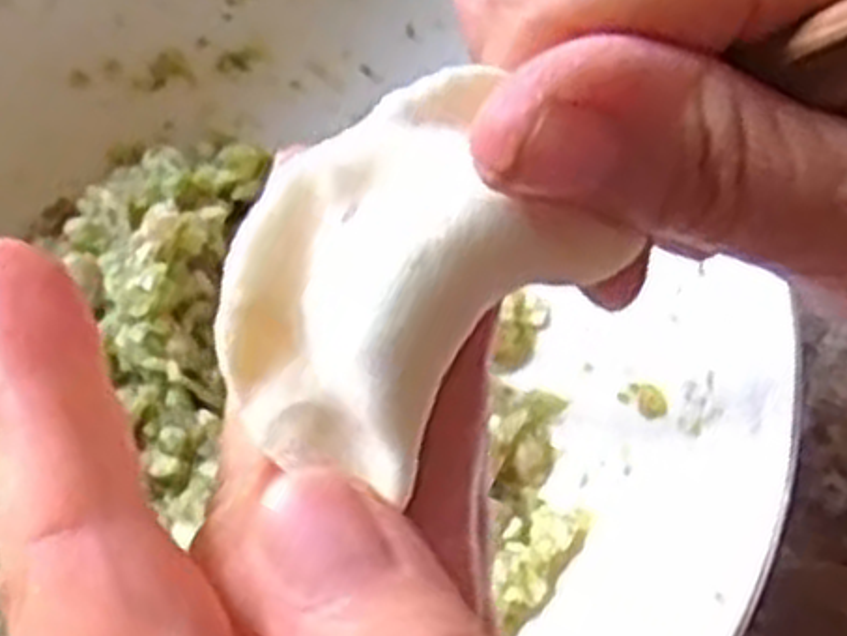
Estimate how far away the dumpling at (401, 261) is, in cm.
16.7
